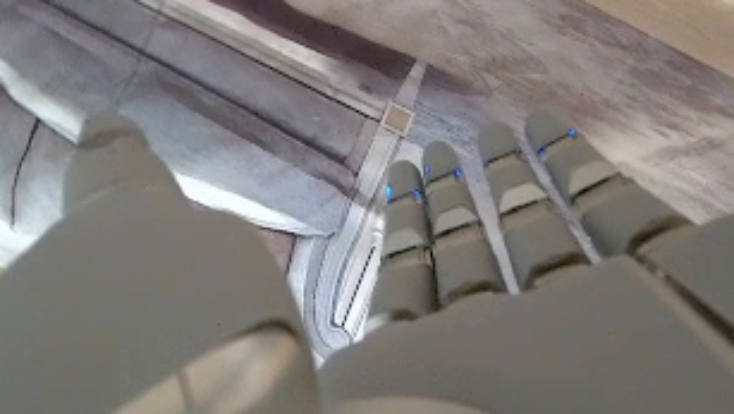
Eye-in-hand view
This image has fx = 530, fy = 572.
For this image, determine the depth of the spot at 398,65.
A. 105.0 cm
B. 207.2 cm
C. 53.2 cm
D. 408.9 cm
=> C
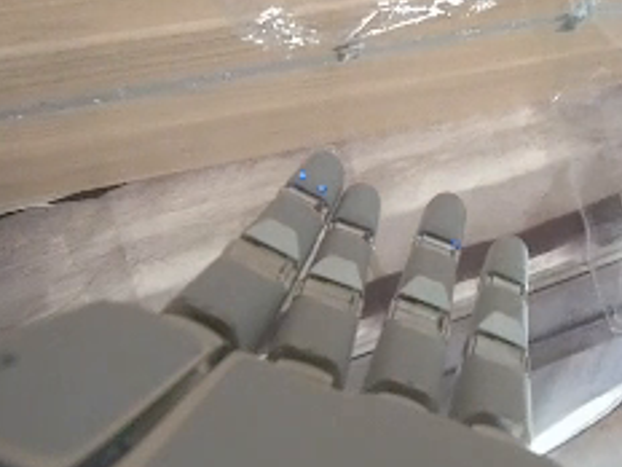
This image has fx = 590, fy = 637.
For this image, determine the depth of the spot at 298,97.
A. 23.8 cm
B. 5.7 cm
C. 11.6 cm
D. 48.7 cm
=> D
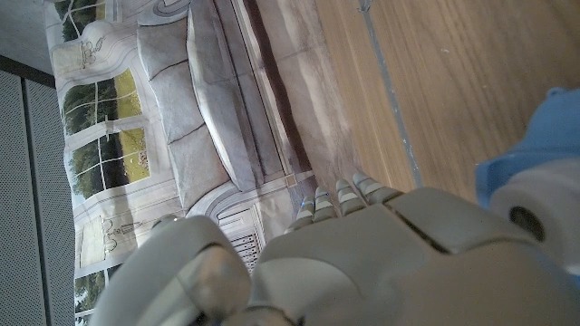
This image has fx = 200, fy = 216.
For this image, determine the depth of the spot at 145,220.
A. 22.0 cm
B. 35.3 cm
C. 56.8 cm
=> C
